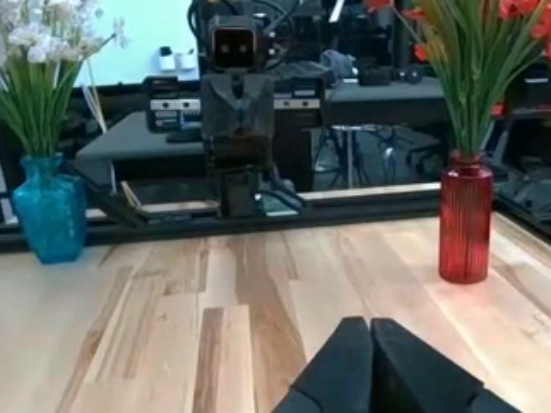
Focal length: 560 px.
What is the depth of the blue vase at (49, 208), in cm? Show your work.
True size ≈ 12.8 cm
Edges: (49, 156), (49, 263)
Size in pixels = 263 - 156 = 107 px
Distance = focal length · true size / size in pixels = 560 · 12.8 / 107 = 67.0 cm
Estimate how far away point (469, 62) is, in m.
0.50
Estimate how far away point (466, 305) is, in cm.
52.9
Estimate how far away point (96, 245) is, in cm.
73.5
